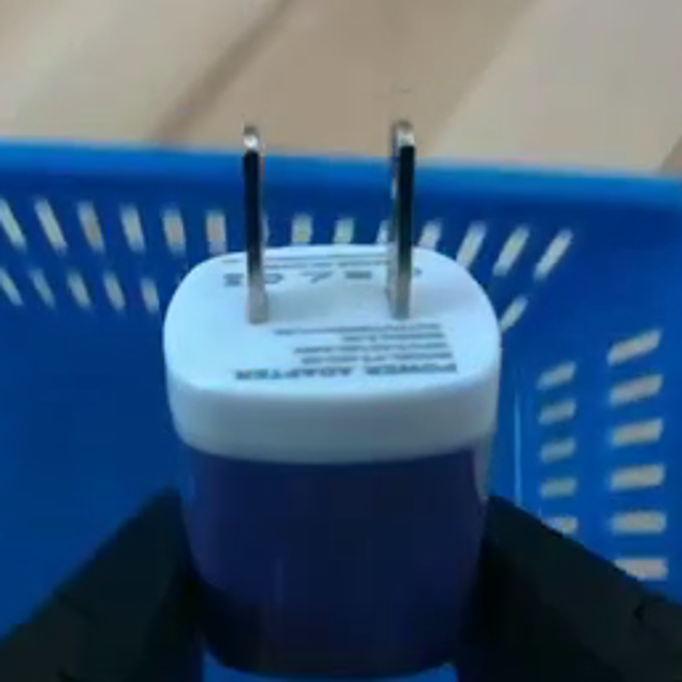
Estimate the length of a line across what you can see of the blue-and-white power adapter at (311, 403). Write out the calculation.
True size ~ 2.9 cm
Opposite edges: (172, 409), (496, 397)
Size in pixels = sqrt((496 - 172)**2 + (409 - 397)**2) = 324 px
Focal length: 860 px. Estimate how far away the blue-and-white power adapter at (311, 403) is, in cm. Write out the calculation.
Depth = focal length * true size / size in pixels = 860 * 2.9 / 324 = 7.7 cm
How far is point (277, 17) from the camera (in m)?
0.19
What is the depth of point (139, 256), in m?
0.15
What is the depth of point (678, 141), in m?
0.19
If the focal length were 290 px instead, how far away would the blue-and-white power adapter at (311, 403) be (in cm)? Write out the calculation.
Depth = focal length * true size / size in pixels = 290 * 2.9 / 324 = 2.6 cm
